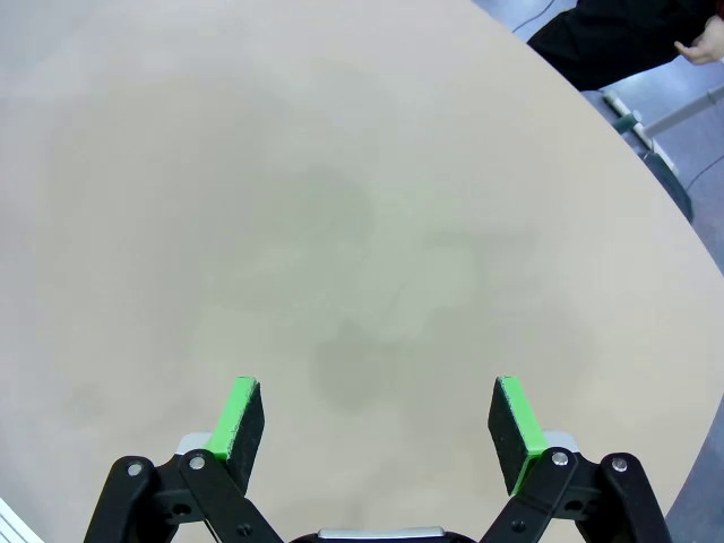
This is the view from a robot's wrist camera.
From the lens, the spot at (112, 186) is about 244 mm away.
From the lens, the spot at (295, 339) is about 255 mm away.
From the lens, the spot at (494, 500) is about 264 mm away.
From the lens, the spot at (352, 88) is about 283 mm away.
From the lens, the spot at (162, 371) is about 237 mm away.
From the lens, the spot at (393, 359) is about 264 mm away.
